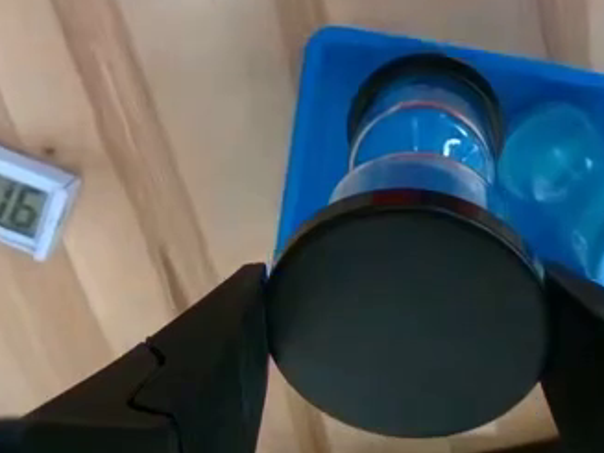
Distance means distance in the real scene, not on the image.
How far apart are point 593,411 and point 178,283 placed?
217 millimetres

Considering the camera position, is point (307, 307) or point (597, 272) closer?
point (307, 307)

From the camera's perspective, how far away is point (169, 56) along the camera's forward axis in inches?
9.13

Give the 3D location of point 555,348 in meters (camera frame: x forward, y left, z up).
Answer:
(0.089, -0.039, -0.019)

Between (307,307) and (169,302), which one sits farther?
(169,302)

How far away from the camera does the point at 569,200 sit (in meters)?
0.177

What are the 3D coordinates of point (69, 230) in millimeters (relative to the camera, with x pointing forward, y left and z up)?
(264, 98, -1)

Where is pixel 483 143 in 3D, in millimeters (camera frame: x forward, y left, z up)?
(137, -43, 20)

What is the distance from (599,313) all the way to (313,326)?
41 millimetres

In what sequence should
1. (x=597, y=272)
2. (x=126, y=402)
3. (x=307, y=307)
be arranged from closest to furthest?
(x=126, y=402), (x=307, y=307), (x=597, y=272)

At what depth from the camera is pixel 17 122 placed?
0.245 m

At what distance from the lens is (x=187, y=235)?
264 millimetres

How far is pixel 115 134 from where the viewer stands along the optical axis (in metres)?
0.246

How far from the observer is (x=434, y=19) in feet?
0.733

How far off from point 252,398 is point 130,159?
180mm

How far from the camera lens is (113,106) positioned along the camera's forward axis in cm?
24.1

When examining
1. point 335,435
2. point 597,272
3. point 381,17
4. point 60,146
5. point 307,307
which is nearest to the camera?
point 307,307

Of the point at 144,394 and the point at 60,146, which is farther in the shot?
the point at 60,146

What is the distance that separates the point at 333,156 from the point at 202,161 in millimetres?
70

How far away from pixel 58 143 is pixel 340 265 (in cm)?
19.4

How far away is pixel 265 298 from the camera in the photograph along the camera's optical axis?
0.313 ft

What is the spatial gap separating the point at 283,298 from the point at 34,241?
0.190 m

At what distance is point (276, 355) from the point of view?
0.318 ft
